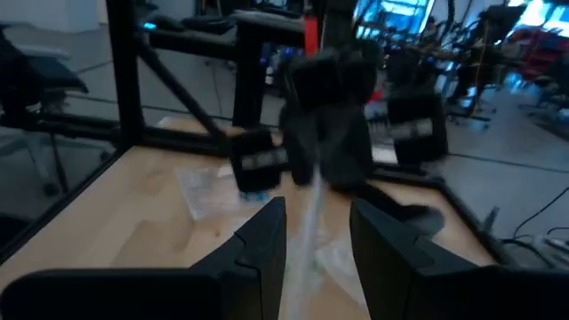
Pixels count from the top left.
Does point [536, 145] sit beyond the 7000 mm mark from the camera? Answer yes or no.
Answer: No
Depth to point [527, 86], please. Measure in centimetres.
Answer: 456.3 cm
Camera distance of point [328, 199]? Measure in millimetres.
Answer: 579 mm
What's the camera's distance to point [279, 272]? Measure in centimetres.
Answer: 8.4 cm
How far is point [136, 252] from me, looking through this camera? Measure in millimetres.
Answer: 394 mm
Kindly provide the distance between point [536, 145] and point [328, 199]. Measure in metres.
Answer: 4.136 m
